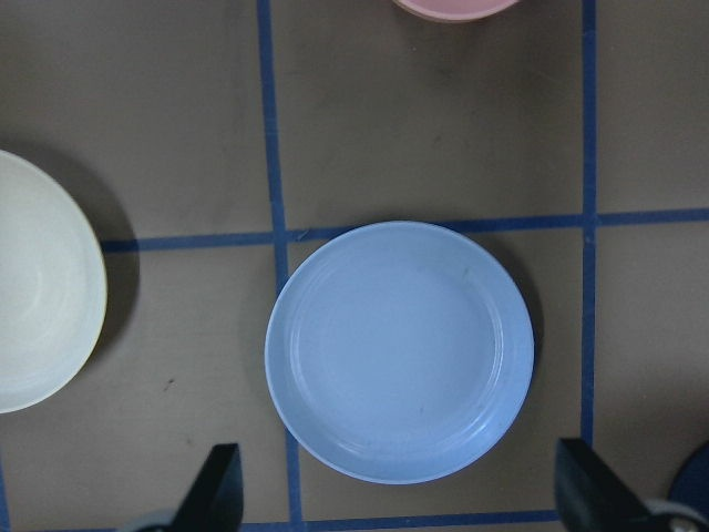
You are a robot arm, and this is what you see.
Robot, how far are your fingertips from the blue plate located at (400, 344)? Report lengths in inches. Digits only.
Answer: 10
